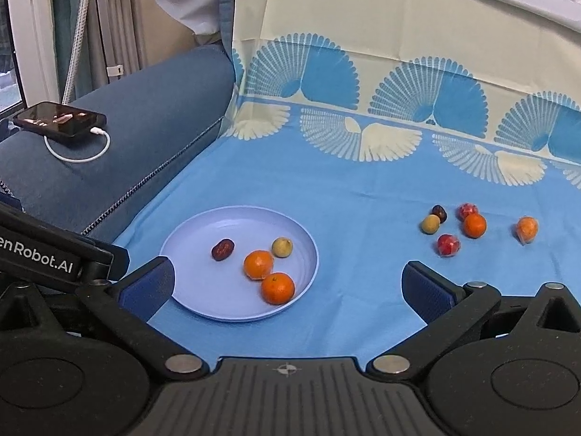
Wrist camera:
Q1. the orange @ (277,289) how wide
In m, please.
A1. Somewhere near 0.039 meters.

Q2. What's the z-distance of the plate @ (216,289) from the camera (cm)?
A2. Approximately 40.4 centimeters.

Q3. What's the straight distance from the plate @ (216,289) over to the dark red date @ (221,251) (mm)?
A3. Estimated: 57 millimeters.

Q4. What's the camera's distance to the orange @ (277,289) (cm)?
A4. I'd estimate 38.0 centimeters.

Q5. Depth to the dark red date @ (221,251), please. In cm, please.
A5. The dark red date @ (221,251) sits about 44.4 centimeters away.

